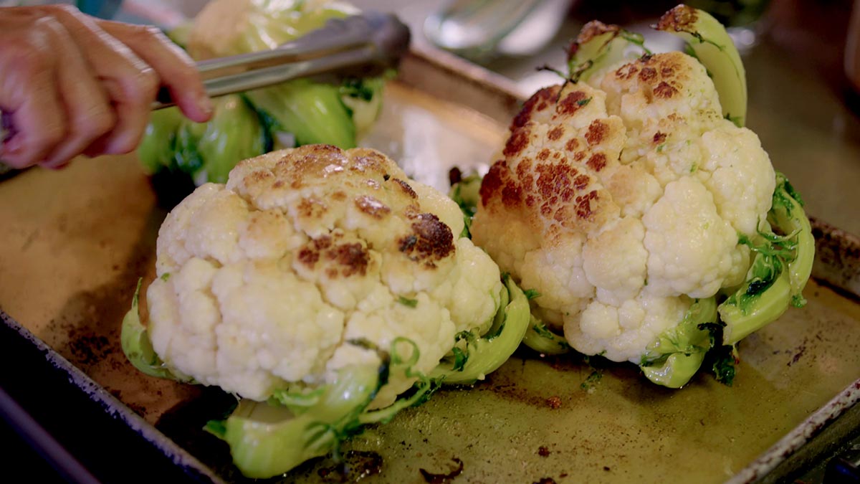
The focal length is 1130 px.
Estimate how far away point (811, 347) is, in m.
0.567
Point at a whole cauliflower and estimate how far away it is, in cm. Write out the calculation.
Position in the image: (318, 300)
Endpoints: (125, 317), (514, 286)
Size in the image = sqrt((514 - 125)^2 + (317 - 286)^2) = 390 px
Physical size: about 16.8 cm
Distance = focal length * physical size / size in the image = 1130 * 16.8 / 390 = 48.7 cm
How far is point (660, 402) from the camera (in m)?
0.534
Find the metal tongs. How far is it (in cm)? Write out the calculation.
Position in the image: (309, 56)
Endpoints: (158, 95), (408, 32)
Size in the image = sqrt((408 - 158)^2 + (95 - 32)^2) = 258 px
Physical size: about 15.6 cm
Distance = focal length * physical size / size in the image = 1130 * 15.6 / 258 = 68.3 cm
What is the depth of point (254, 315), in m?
0.470
